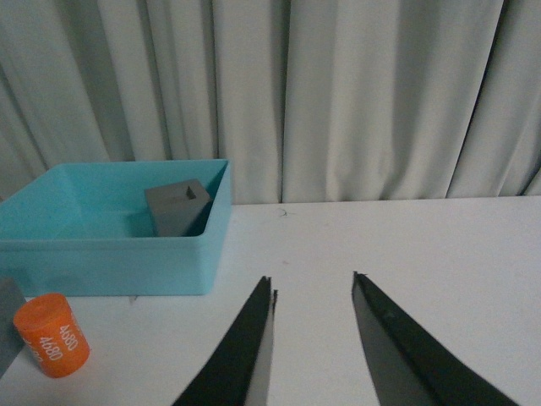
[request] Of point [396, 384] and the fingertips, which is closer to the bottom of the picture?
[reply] point [396, 384]
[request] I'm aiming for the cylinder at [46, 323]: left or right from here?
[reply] left
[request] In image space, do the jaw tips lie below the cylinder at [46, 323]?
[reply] no
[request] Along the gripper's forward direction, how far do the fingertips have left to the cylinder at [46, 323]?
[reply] 14.5 centimetres
